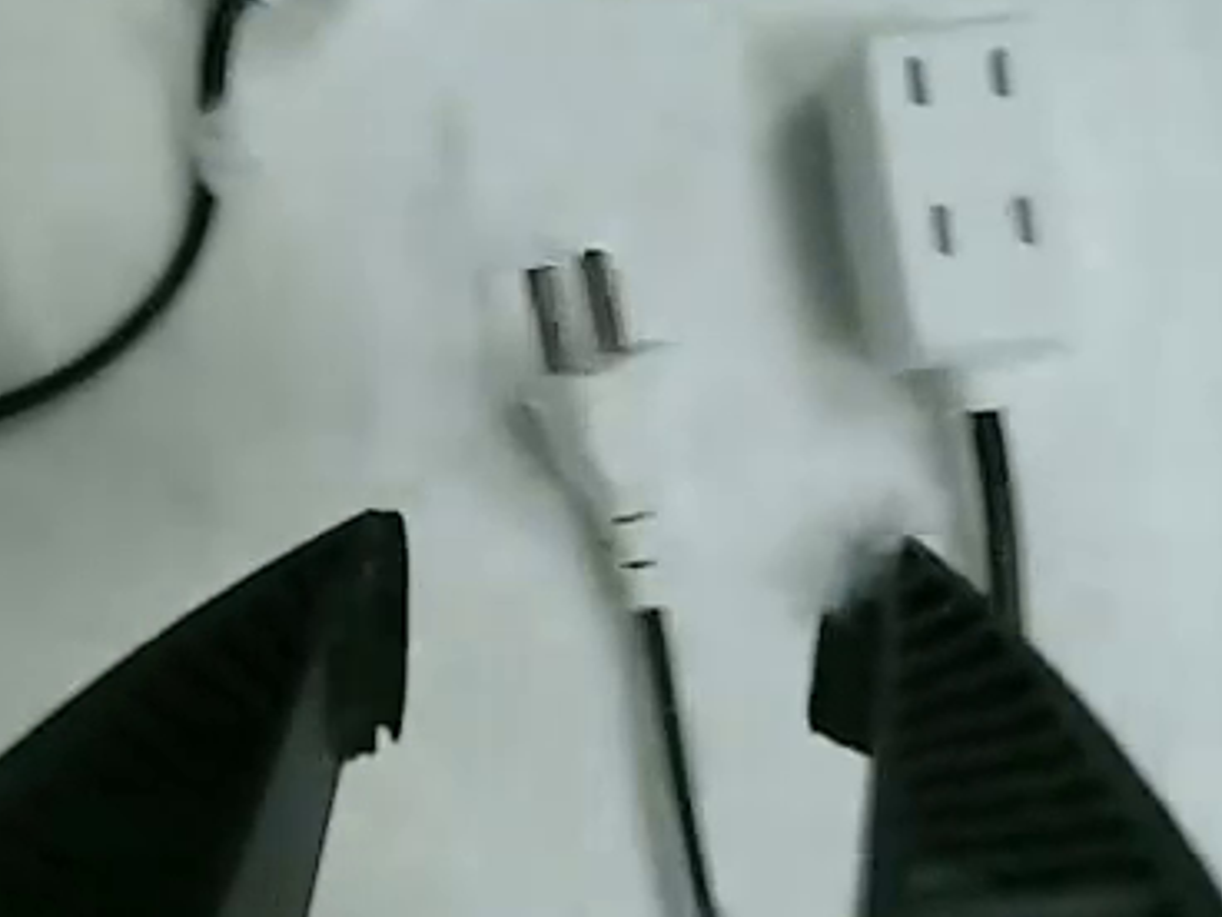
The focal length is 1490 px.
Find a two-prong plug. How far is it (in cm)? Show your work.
Location: (599, 390)
Opposite edges: (587, 254), (603, 546)
Size in pixels = √((603 - 587)² + (546 - 254)²) = 292 px
True size ≈ 4.6 cm
Distance = focal length × true size / size in pixels = 1490 × 4.6 / 292 = 23.5 cm
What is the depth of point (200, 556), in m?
0.23
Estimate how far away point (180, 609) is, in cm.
22.9
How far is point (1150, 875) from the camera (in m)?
0.09
